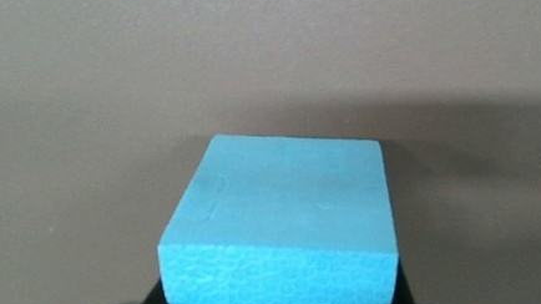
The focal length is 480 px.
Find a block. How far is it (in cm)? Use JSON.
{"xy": [278, 257], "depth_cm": 11.5}
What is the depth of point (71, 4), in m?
0.197
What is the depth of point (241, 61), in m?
0.193
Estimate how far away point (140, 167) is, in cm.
20.3
